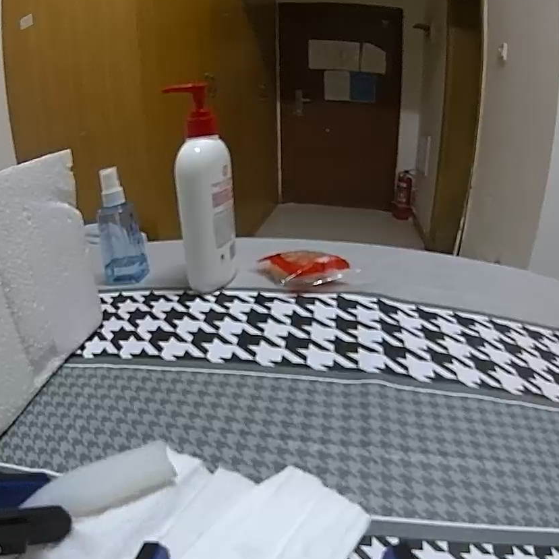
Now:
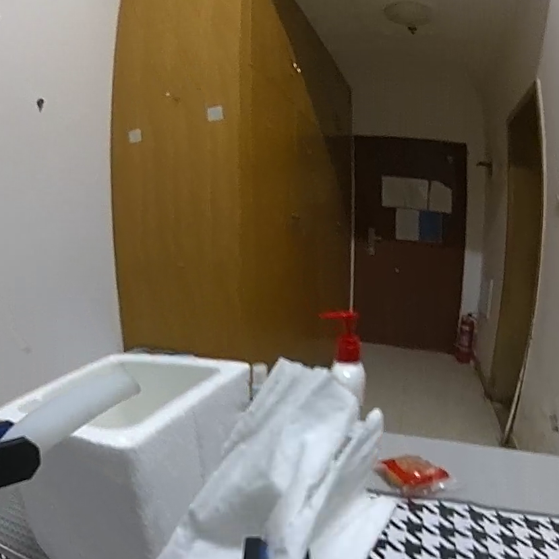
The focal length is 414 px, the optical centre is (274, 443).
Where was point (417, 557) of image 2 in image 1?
[302, 352]
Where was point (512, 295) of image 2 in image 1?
[451, 150]
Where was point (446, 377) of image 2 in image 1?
[384, 233]
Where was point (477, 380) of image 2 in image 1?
[416, 236]
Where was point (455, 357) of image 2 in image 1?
[392, 214]
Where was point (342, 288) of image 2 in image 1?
[269, 150]
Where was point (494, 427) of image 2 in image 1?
hidden
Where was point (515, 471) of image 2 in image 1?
[441, 271]
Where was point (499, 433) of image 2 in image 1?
hidden
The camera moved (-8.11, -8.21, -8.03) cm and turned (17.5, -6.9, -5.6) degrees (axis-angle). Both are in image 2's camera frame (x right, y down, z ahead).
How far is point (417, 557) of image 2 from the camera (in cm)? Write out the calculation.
Same point in image 1: (302, 352)
Lens distortion: too large to triangulate
Depth by eye ≈ 37.3 cm
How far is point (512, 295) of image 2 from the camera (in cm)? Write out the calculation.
Same point in image 1: (451, 150)
Lens distortion: too large to triangulate
Depth by eye ≈ 229.4 cm
